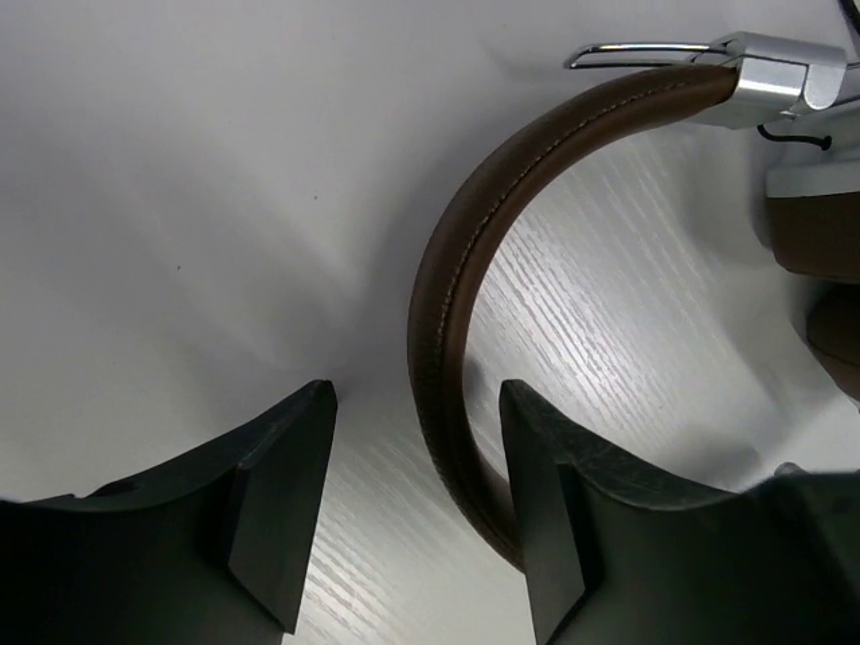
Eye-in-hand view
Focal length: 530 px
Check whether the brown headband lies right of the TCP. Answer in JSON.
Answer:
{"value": true}
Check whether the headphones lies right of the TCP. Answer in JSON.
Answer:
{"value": true}
